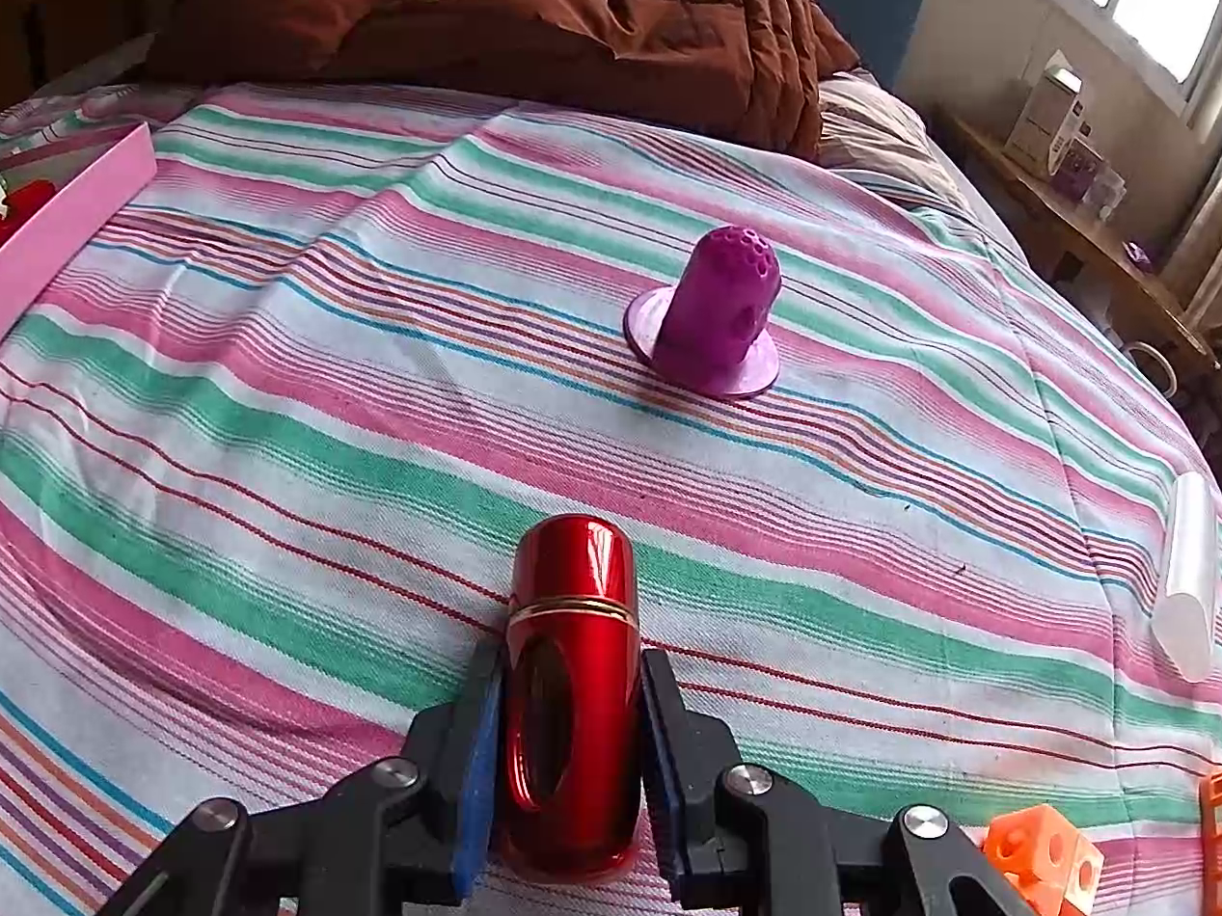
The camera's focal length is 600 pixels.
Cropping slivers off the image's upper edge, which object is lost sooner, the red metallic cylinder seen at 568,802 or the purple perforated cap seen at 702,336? the purple perforated cap
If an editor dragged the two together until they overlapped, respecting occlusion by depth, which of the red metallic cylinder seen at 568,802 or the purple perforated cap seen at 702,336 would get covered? the purple perforated cap
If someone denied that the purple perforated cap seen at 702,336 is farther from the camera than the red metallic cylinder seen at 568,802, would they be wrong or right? wrong
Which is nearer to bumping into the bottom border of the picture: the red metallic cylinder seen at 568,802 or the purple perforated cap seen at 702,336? the red metallic cylinder
